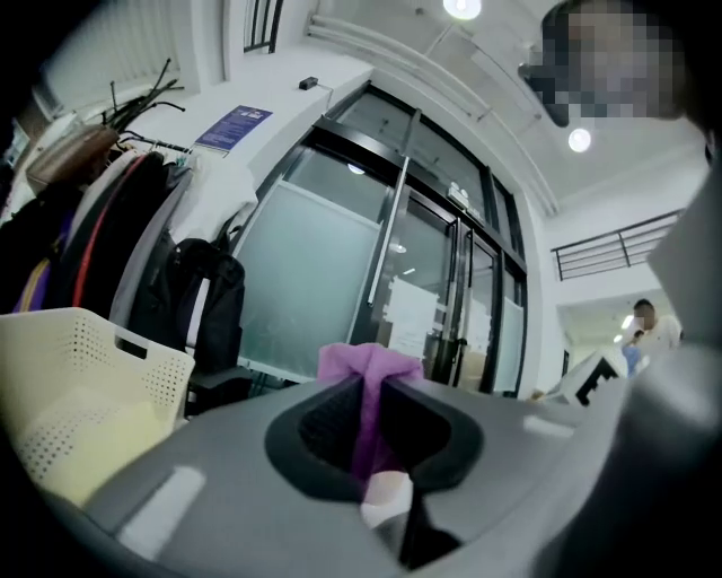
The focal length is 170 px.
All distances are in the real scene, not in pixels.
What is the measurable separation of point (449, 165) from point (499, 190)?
5.615 feet

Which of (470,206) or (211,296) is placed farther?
(470,206)

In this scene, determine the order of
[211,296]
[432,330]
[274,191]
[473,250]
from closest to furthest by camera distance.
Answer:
[211,296] < [274,191] < [432,330] < [473,250]

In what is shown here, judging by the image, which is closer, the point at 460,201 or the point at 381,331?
the point at 381,331

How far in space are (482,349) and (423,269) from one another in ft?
3.733

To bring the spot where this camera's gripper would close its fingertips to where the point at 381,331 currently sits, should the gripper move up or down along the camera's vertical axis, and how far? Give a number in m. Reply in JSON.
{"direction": "down", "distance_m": 0.247}

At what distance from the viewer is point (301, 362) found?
3.179 ft

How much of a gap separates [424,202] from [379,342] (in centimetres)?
138.6

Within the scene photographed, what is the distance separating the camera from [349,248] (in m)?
1.204

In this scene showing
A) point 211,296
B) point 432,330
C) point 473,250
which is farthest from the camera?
point 473,250

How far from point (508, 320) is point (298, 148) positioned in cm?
306.1

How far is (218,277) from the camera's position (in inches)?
17.18

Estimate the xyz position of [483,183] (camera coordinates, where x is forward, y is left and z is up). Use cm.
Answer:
(248.1, -217.0, 194.7)

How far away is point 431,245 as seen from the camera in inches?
58.58

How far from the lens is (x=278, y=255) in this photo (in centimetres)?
101.2

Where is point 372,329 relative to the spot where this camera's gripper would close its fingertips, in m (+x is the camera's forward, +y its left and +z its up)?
(1.004, -0.038, -0.218)

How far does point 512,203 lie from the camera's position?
273.3 cm

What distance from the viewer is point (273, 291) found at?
97.4 centimetres

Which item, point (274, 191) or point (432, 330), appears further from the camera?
point (432, 330)

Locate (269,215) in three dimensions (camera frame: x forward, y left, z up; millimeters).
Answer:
(1019, 663, 504)

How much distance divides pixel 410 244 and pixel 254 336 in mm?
1329

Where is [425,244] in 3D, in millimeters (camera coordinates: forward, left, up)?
(1461, -540, 399)

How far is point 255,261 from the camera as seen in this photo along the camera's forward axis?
0.953 meters

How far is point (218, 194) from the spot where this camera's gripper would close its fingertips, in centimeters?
78.2

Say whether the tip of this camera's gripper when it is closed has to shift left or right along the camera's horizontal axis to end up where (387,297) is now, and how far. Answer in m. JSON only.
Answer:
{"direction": "right", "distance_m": 0.148}

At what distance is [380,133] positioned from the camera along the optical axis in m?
1.764

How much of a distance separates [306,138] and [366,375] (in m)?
1.757
